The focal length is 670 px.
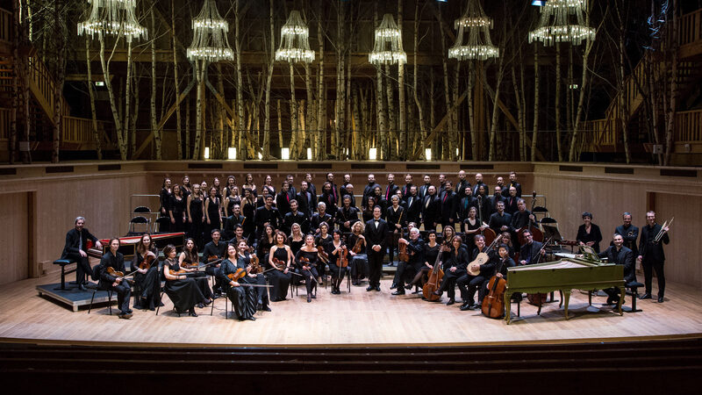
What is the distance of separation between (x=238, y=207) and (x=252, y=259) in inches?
94.8

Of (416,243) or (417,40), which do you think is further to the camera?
(417,40)

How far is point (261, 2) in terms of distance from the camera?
63.9 feet

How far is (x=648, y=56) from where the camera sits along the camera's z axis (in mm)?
13938

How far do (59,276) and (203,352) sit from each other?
7341 millimetres

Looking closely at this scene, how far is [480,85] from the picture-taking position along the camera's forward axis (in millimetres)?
18562

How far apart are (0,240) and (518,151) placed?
15.3 m

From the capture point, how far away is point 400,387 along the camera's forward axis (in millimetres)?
4938

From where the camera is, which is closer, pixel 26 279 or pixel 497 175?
pixel 26 279

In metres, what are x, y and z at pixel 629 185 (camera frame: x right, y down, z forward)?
(5.29, -0.22, 12.78)

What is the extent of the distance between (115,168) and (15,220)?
11.0 feet

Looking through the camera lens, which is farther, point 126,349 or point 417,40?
point 417,40

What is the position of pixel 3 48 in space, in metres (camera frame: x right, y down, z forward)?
(-6.63, -2.83, 12.82)

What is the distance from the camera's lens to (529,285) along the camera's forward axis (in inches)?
356

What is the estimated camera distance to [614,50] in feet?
59.8

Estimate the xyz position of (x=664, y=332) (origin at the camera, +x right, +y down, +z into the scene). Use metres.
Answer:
(4.06, 1.74, 8.70)

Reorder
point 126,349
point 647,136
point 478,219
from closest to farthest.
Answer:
1. point 126,349
2. point 478,219
3. point 647,136

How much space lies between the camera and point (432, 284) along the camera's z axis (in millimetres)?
10484

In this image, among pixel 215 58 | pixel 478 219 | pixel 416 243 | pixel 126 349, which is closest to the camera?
pixel 126 349

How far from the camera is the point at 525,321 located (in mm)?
9312

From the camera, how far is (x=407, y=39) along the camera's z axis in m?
19.7

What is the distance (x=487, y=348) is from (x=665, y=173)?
682 centimetres

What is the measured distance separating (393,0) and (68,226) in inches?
448
